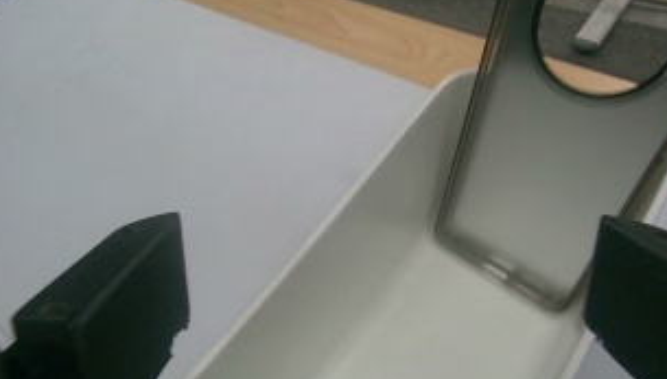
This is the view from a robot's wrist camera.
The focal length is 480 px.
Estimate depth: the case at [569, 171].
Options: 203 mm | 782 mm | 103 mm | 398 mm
203 mm
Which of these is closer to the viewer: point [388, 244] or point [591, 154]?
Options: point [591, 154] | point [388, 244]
point [591, 154]
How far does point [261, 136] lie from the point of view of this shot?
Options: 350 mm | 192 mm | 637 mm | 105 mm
350 mm
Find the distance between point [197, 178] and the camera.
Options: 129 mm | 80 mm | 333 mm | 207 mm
333 mm
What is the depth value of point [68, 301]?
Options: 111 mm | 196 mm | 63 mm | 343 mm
63 mm
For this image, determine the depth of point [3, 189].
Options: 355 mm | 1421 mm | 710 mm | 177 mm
355 mm
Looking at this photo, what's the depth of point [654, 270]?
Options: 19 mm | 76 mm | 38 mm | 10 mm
76 mm
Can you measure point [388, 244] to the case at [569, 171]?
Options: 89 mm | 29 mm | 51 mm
89 mm
